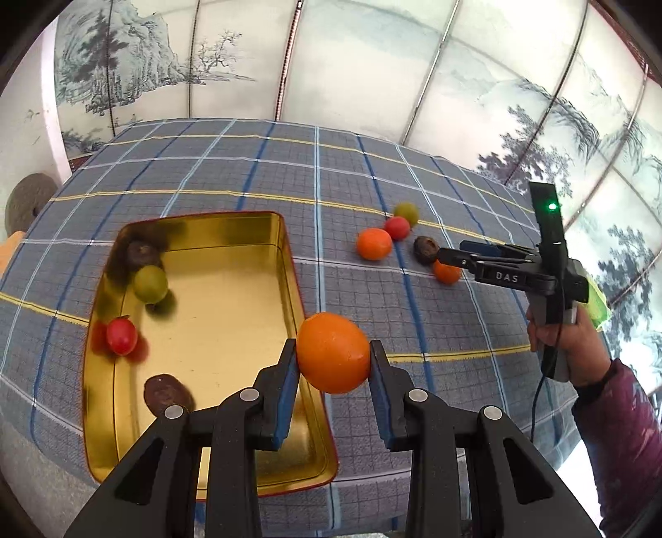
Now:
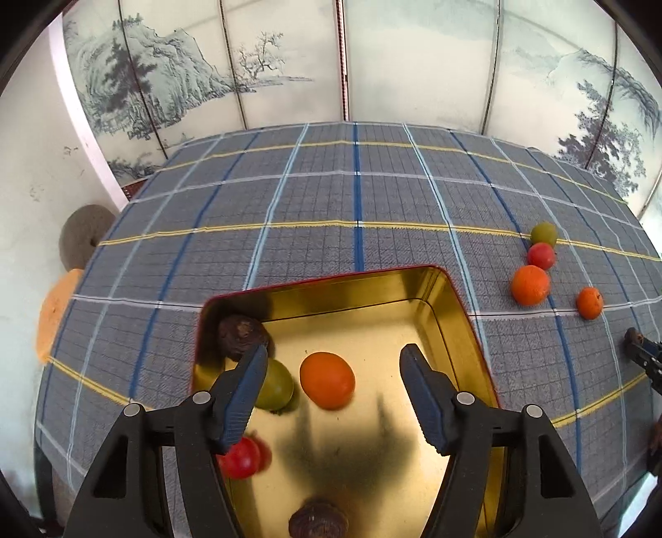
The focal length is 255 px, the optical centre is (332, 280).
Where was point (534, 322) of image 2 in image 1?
[378, 274]
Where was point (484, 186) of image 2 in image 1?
[364, 177]
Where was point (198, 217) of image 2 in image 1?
[130, 183]
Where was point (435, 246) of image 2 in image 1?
[298, 212]
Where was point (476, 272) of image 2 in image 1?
[329, 233]
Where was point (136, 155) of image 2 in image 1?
[88, 129]
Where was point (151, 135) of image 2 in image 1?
[105, 112]
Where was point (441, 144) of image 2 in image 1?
[341, 144]
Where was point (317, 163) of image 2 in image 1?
[230, 150]
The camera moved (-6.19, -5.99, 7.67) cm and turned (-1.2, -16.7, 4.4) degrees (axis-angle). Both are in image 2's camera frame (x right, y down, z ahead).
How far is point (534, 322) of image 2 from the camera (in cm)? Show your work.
In image 1: (378, 274)
Lens distortion: too large to triangulate
Estimated depth ≈ 18.5 cm
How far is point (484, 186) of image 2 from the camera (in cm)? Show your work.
In image 1: (364, 177)
Lens distortion: too large to triangulate
Estimated depth ≈ 31.1 cm
